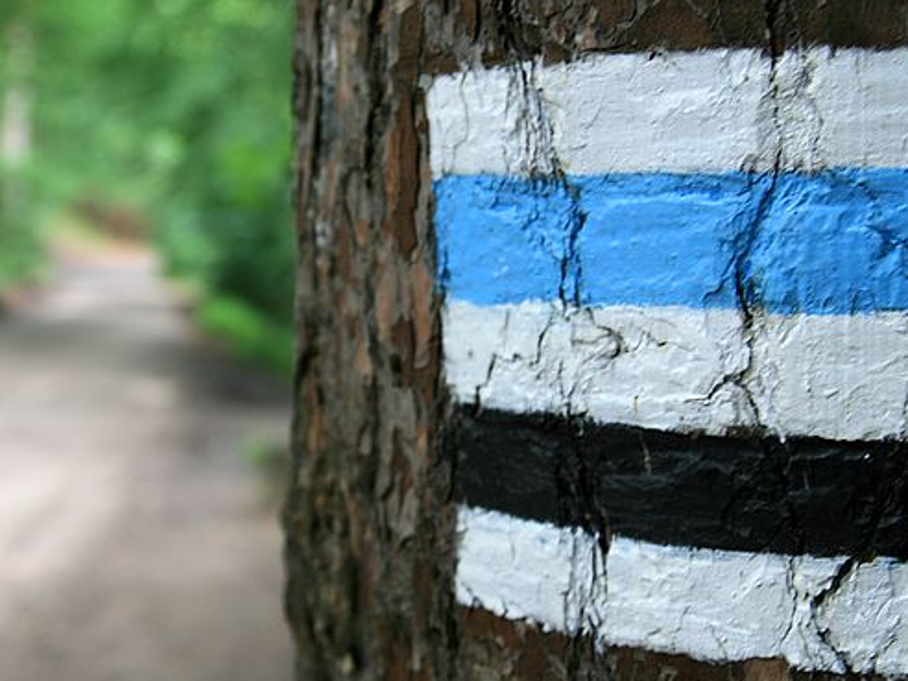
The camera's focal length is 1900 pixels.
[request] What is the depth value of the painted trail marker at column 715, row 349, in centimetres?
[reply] 48.5
